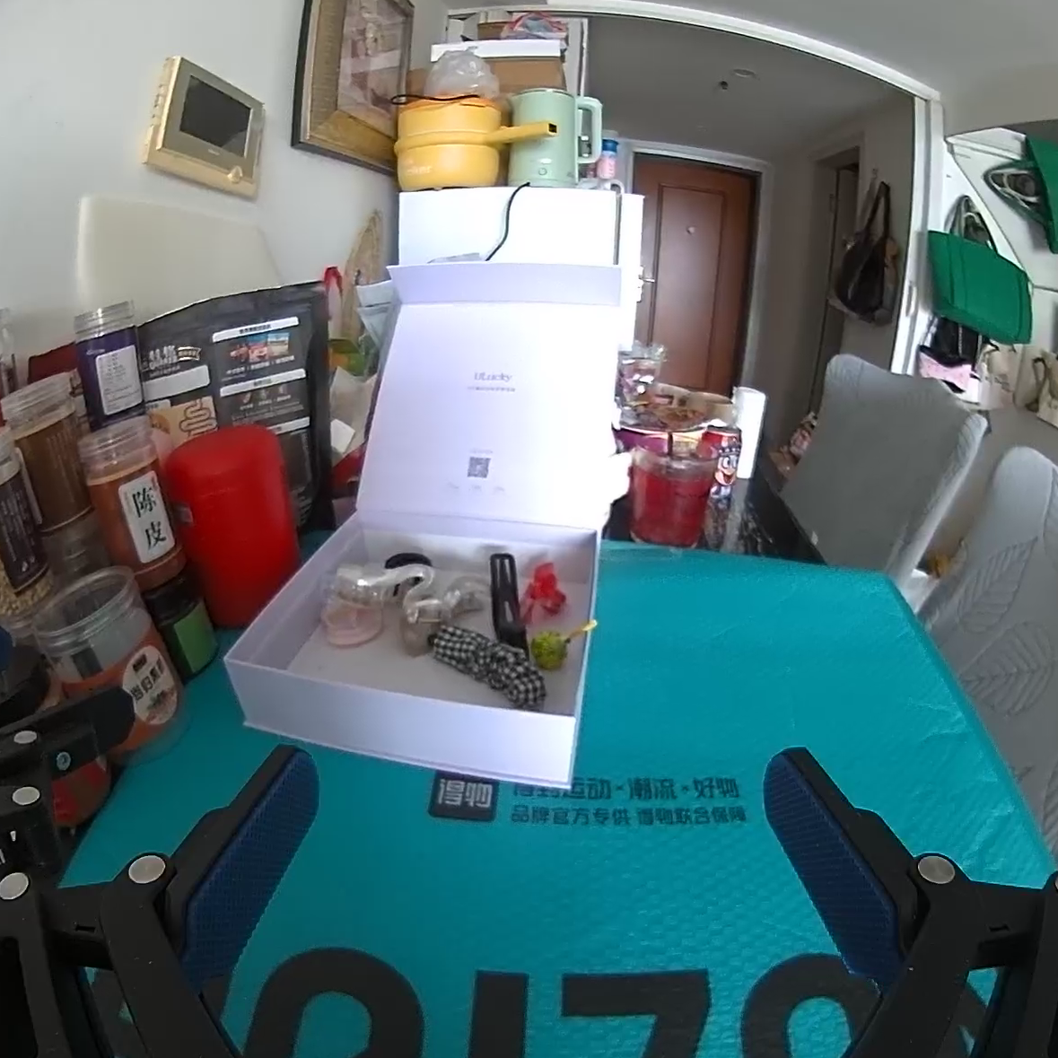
Question: Looking at the picture, what's the actual width of the red drink cup?
A) 15.9 centimeters
B) 65.5 centimeters
C) 32.3 centimeters
D) 7.8 centimeters
Answer: D

